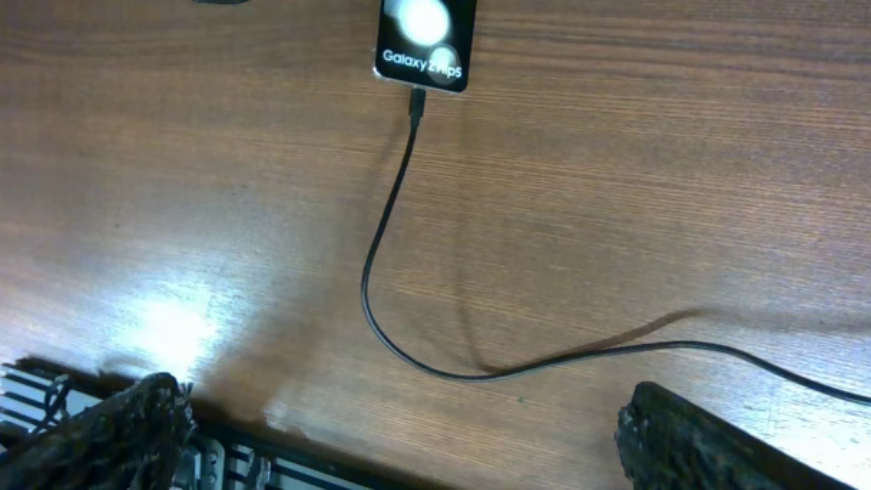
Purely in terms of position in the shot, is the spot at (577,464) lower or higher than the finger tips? Lower
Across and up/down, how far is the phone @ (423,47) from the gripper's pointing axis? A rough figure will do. Right: 0.01 m, up: 0.05 m
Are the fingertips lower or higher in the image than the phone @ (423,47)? Lower
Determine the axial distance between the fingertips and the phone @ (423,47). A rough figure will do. About 0.29 m
